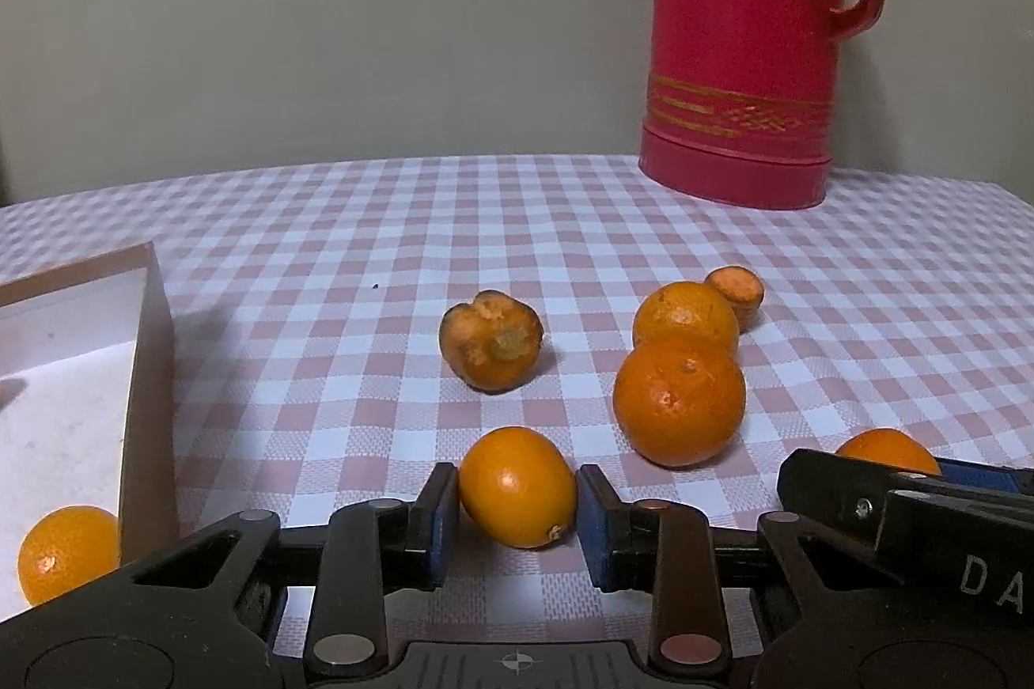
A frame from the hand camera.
Operator: In the picture, would the smooth orange citrus fruit located at x=678, y=398 be moved right or left to get to the brown fruit located at x=489, y=337?
Robot: left
Operator: Along the horizontal axis of the image, is the shallow white cardboard box located at x=76, y=344 left or right of the smooth orange citrus fruit located at x=678, y=398?
Robot: left
Operator: Is the brown fruit located at x=489, y=337 wider than what fits between fingers that open to 0.6 in? Write 1 for yes and 0 for no.
Robot: 1
Operator: Is the smooth orange citrus fruit located at x=678, y=398 thinner than 0.82 in across? Write 1 for yes and 0 for no.
Robot: 0
